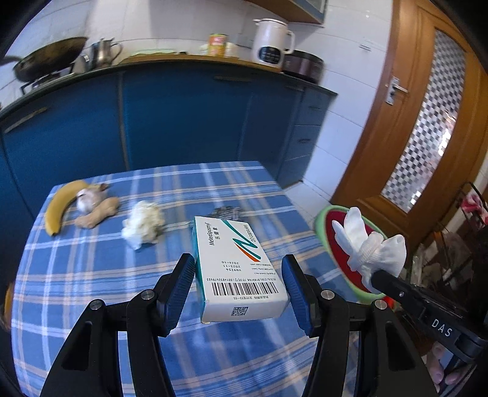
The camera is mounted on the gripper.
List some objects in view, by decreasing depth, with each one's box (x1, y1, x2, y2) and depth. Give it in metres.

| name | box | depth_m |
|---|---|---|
| dark rice cooker | [282, 50, 324, 84] | 0.877 |
| ginger root | [75, 197, 119, 229] | 0.261 |
| garlic bulb | [77, 184, 107, 214] | 0.250 |
| white crumpled tissue | [121, 201, 164, 250] | 0.228 |
| white crumpled tissue | [332, 207, 407, 294] | 0.137 |

